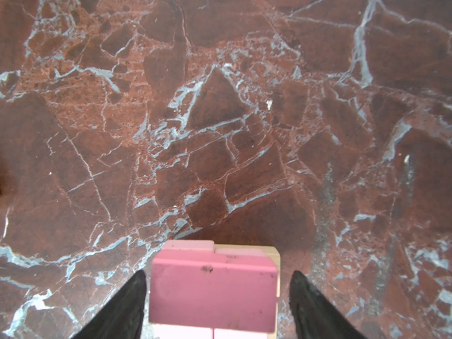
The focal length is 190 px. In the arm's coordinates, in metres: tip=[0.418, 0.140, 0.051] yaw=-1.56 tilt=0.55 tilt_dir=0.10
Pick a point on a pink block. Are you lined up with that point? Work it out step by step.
Pink block: at (214, 289)
Where the gripper would land: (213, 279)
Error right in the picture ≈ 0.001 m
Error up in the picture ≈ -0.002 m
Picture right, in the arm's axes = (cos(yaw), sin(yaw)) = (cos(-1.56), sin(-1.56)) = (0.011, -1.000)
Picture up, in the arm's axes = (-sin(yaw), cos(yaw)) = (1.000, 0.011)
Move = error right × picture right + error up × picture up = 0.001 × (0.011, -1.000) + (-0.002) × (1.000, 0.011) = (-0.002, -0.001) m
Target = tip + move = (0.418, 0.140) + (-0.002, -0.001) = (0.416, 0.139) m
Distance to move = √((-0.002)² + (-0.001)²) = 0.002 m
Lined up (within 0.02 m)? 0.002 < 0.02, so yes
